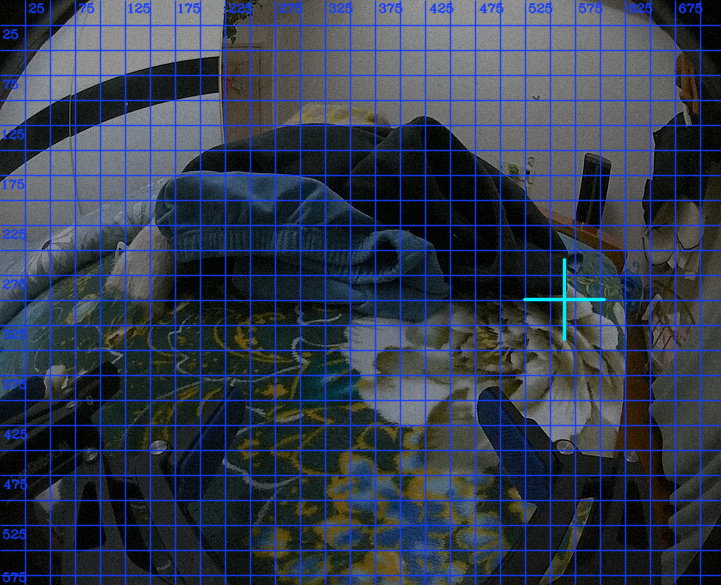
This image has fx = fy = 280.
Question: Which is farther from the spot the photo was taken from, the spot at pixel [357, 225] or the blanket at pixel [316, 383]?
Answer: the spot at pixel [357, 225]

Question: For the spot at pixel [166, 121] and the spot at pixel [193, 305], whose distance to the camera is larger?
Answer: the spot at pixel [166, 121]

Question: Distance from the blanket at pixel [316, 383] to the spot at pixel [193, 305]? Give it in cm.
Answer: 14.9 cm

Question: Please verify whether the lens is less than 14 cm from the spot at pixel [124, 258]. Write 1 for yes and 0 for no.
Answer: 0

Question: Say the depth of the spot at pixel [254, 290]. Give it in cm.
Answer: 22.1 cm

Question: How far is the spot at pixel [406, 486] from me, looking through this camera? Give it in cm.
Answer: 11.1 cm

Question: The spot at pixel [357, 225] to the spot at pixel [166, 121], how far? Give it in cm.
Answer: 173.6 cm

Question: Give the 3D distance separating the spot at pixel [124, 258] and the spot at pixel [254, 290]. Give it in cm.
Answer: 14.7 cm

